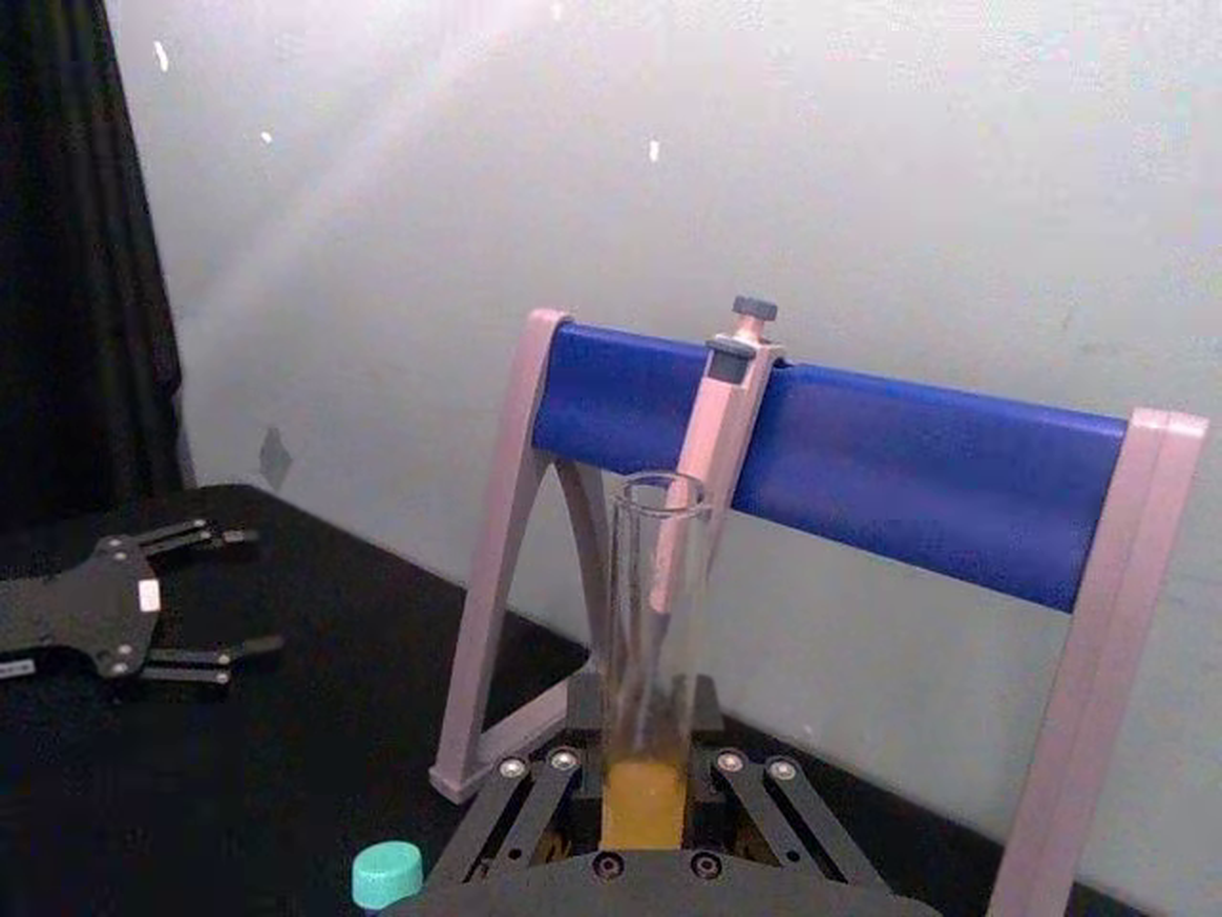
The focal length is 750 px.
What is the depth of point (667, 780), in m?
0.136
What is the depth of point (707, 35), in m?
0.417
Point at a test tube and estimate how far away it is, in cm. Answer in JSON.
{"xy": [634, 774], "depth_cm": 13.6}
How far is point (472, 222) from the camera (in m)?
0.562
